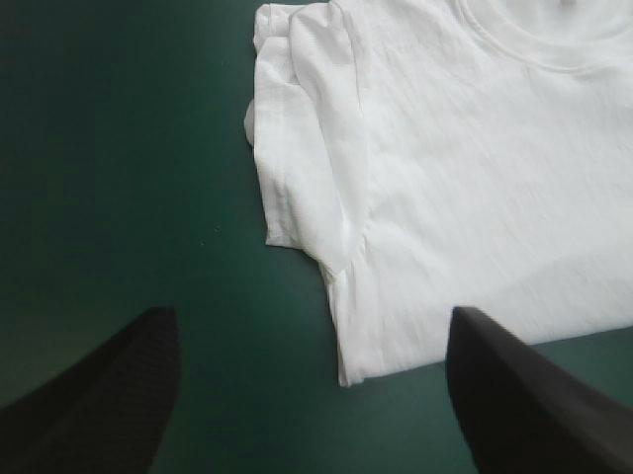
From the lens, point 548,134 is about 368 millimeters away.
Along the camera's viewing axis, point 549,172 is 362 millimeters out.
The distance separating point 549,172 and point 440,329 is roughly 142 millimeters.
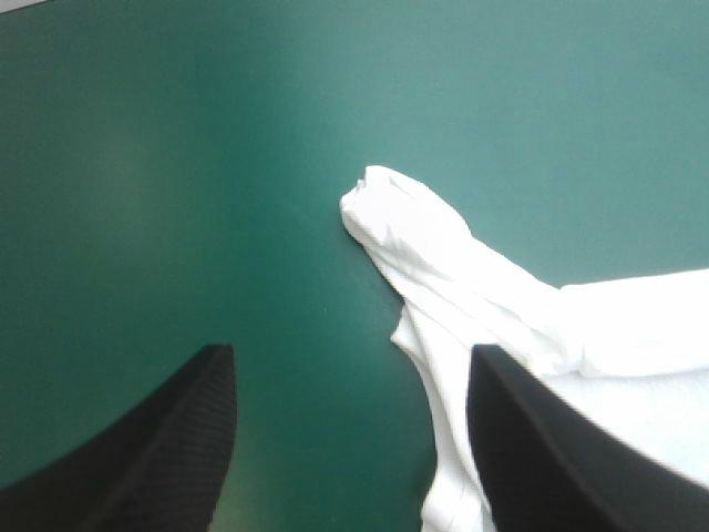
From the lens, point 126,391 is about 372 millimeters away.
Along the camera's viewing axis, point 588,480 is 69 millimeters out.
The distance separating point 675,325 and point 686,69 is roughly 176 millimeters.
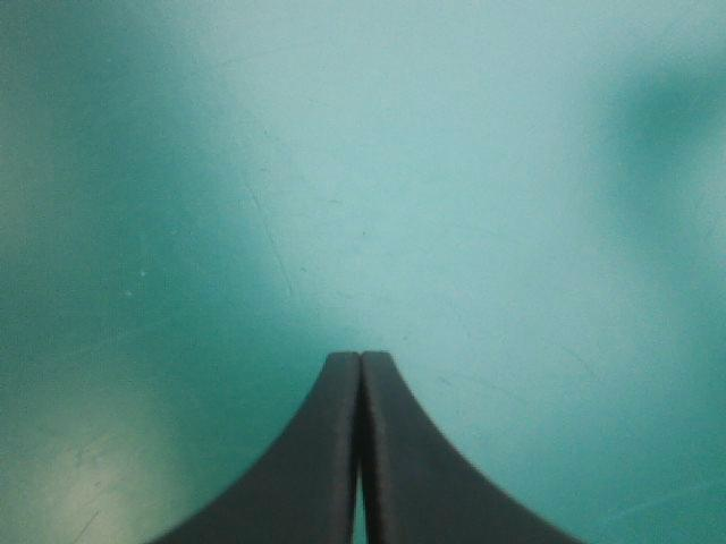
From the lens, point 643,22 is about 347 millimeters away.
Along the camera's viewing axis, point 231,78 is 331 millimeters out.
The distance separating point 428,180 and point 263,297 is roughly 116 millimeters.
